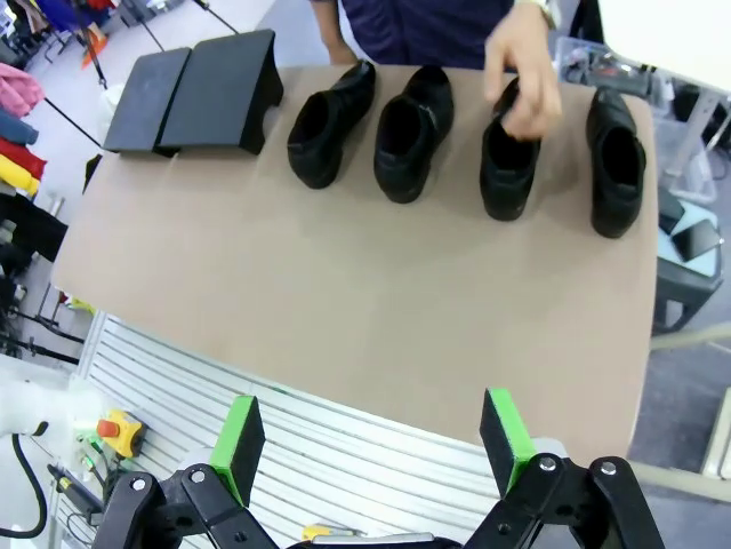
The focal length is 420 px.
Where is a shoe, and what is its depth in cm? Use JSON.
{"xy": [415, 122], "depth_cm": 57.2}
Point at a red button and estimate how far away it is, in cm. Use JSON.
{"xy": [107, 429], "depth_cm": 68.0}
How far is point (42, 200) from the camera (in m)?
2.46
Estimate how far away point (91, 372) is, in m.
0.85
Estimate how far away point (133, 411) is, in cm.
78.6
